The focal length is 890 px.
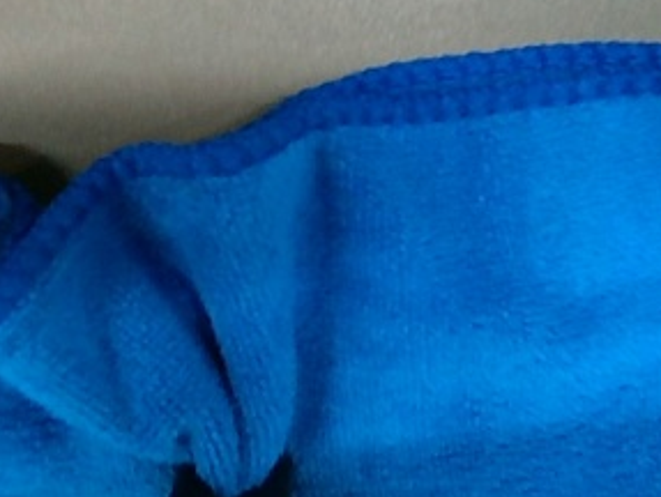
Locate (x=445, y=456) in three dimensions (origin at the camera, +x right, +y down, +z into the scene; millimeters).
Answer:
(19, 35, 154)

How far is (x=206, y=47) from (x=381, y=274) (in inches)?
1.82

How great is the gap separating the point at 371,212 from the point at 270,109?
0.023 metres

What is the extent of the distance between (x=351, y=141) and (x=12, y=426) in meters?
0.073

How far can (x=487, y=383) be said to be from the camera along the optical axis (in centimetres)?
15.0

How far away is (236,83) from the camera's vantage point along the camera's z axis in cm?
14.2

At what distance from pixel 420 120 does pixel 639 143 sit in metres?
0.036

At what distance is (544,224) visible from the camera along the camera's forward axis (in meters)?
0.146

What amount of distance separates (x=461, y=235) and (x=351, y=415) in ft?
0.114

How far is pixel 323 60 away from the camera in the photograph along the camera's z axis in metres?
0.142

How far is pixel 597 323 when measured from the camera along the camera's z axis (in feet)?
0.492

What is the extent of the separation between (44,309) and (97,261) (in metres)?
0.011

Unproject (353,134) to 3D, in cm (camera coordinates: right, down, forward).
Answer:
(0.4, -1.8, 14.1)

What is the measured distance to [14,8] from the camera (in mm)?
137

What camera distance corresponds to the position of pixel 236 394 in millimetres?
144

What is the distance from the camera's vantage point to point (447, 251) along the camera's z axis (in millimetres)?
146

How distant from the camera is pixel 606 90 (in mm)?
143

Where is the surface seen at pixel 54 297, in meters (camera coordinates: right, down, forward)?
(-0.042, 0.007, 0.134)
